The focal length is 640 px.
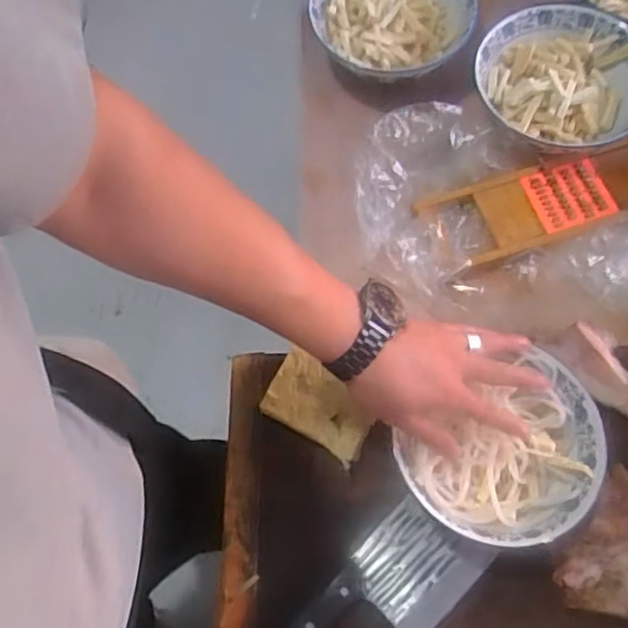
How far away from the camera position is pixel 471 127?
750 millimetres

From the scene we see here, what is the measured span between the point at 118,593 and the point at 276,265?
26.7cm

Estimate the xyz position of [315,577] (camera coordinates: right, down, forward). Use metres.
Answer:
(0.002, 0.241, 0.597)

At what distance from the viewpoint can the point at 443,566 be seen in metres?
0.592

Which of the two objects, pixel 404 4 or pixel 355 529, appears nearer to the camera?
pixel 355 529

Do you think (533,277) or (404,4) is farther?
(404,4)

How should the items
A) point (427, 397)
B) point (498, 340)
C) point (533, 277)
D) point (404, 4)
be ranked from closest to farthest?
1. point (427, 397)
2. point (498, 340)
3. point (533, 277)
4. point (404, 4)

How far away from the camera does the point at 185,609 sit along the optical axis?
138.8 centimetres

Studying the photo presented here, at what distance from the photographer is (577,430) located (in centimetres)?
57.8

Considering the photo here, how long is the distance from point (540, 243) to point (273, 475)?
398mm

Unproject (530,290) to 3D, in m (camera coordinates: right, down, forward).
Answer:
(0.251, -0.028, 0.734)

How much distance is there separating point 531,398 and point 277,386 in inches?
9.62

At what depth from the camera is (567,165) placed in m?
0.774

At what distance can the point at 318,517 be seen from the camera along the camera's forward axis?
0.620 meters

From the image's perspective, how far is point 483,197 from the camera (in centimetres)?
76.7

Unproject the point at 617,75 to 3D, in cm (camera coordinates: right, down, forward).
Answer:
(37.9, -29.8, 78.0)

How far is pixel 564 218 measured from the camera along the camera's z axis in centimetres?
75.3

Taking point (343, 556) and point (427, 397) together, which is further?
point (343, 556)

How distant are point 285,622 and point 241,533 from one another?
0.090 m

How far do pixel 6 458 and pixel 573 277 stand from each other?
0.608 meters

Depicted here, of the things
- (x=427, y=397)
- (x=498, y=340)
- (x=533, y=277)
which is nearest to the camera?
(x=427, y=397)

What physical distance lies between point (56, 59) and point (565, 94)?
624mm

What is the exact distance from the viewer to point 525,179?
0.772 m
